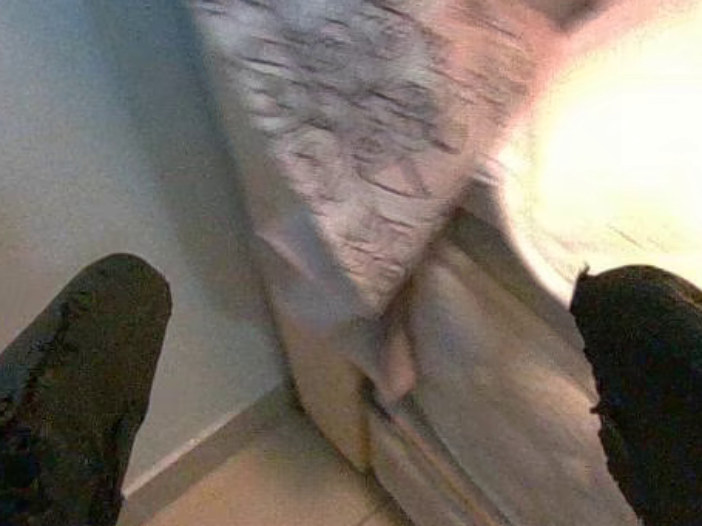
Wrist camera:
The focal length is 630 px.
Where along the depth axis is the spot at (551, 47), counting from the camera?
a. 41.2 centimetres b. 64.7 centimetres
a
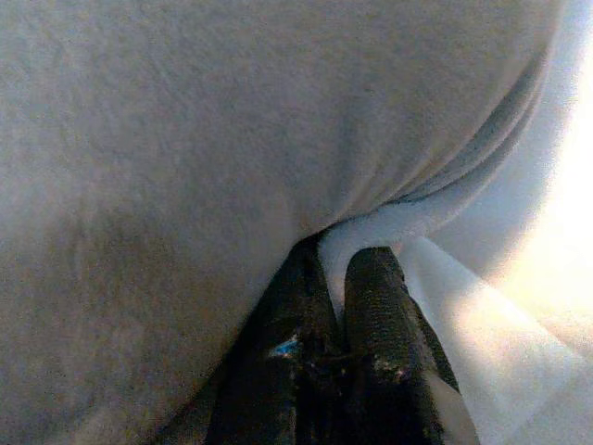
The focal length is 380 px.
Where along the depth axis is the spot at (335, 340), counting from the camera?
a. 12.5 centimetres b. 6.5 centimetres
b
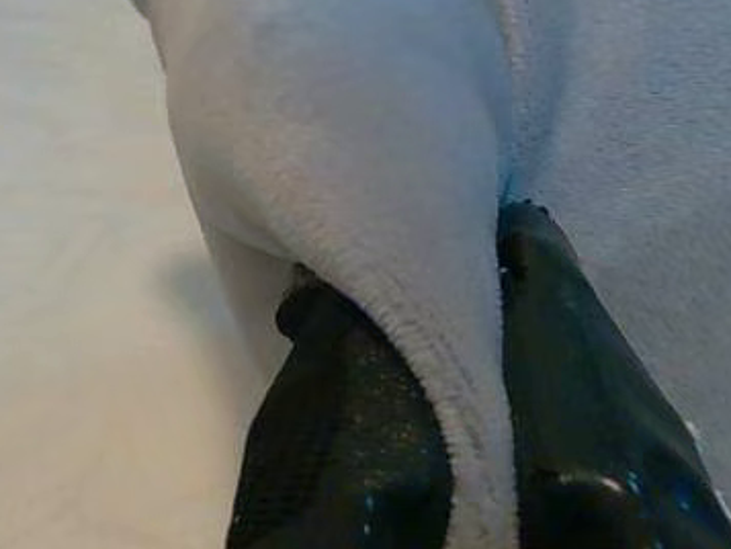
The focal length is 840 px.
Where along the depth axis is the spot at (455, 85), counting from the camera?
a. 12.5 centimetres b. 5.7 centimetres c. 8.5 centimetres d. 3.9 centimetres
c
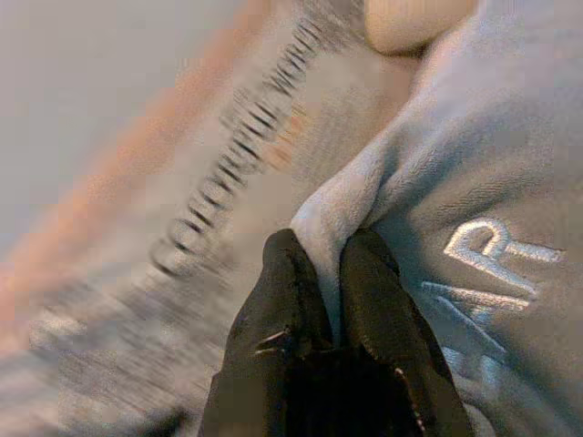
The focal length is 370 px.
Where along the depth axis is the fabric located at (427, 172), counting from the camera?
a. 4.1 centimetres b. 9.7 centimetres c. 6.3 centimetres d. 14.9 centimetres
b
